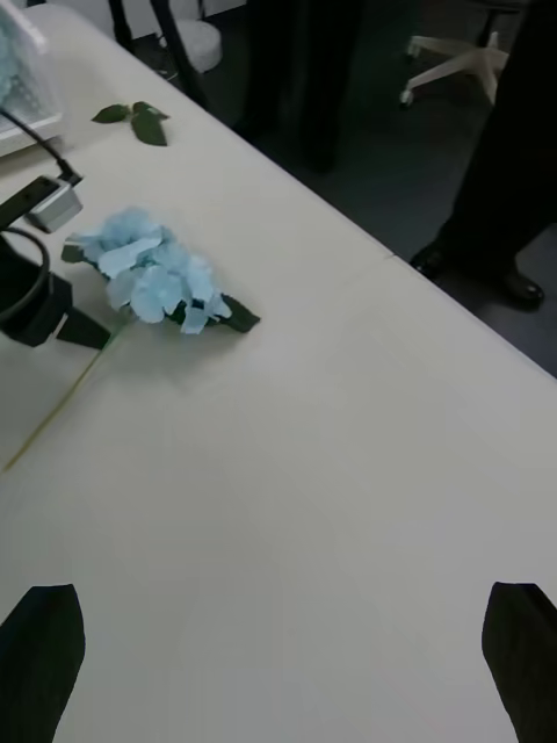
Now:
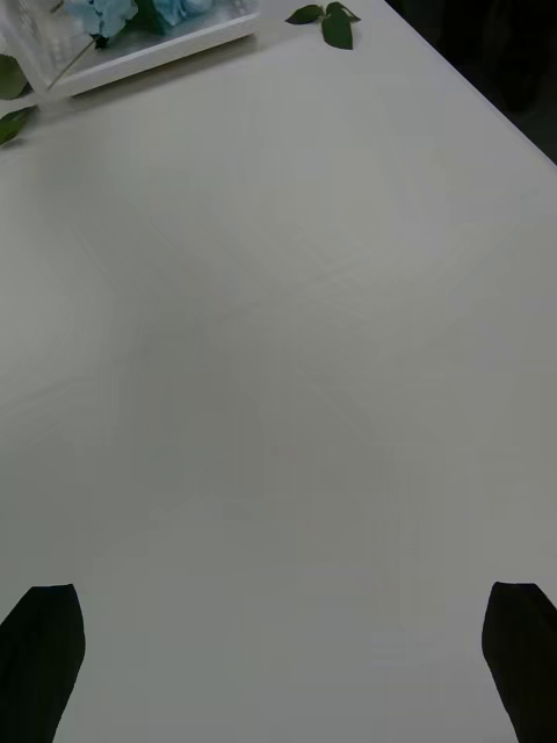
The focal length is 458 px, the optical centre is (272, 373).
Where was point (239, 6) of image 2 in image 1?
[37, 107]
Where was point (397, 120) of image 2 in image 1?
[228, 213]
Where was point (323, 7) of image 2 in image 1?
[129, 106]
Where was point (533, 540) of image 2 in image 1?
[462, 627]
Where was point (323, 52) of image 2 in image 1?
[139, 150]
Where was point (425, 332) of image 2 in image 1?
[307, 431]
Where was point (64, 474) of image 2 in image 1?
out of view
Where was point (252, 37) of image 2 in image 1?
[58, 139]
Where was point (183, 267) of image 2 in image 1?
[25, 409]
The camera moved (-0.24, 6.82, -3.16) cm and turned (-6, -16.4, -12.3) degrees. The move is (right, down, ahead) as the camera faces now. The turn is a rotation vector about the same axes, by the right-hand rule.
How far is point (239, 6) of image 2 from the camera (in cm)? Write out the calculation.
Same point in image 1: (37, 107)
Lens distortion: too large to triangulate
Depth ≈ 70.1 cm
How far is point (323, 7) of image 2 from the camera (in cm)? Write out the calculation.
Same point in image 1: (129, 106)
Lens distortion: too large to triangulate
Depth ≈ 69.4 cm
